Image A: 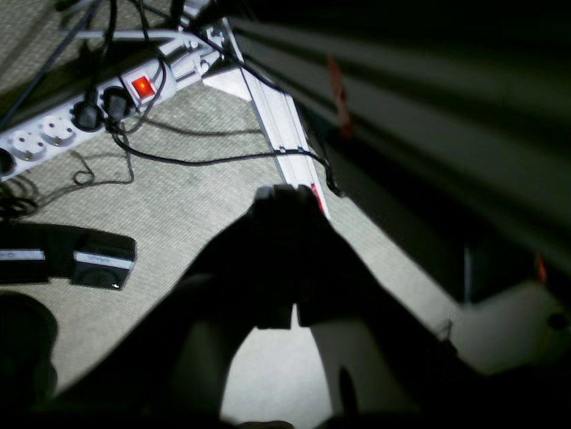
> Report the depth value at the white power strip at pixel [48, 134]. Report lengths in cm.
43.5
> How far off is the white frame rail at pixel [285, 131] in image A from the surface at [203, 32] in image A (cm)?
21.0
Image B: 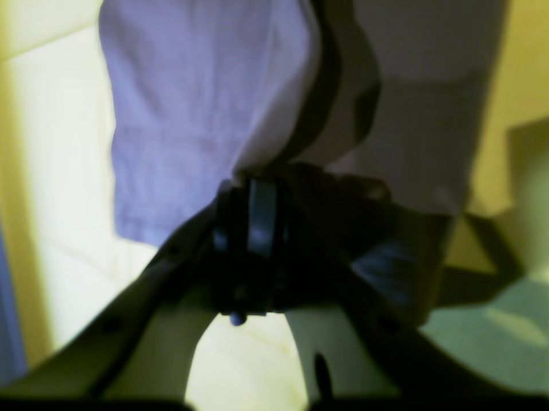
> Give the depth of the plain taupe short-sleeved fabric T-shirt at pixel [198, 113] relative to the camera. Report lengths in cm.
21.7
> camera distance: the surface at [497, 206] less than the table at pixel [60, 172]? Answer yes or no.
Yes
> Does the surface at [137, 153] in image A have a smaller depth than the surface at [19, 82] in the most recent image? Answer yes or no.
No
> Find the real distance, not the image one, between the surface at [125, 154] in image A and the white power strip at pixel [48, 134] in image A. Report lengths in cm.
14.2
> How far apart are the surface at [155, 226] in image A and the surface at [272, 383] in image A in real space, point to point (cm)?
71.2
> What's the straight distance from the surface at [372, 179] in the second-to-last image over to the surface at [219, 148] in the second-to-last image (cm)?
50.1
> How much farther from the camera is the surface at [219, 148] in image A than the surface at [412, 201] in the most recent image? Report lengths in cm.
47.3
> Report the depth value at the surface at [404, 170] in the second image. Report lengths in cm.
15.1
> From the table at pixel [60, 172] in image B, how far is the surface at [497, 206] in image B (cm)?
40.0
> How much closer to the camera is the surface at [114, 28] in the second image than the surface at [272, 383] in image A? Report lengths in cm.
83.3
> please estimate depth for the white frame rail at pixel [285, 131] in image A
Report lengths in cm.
59.0
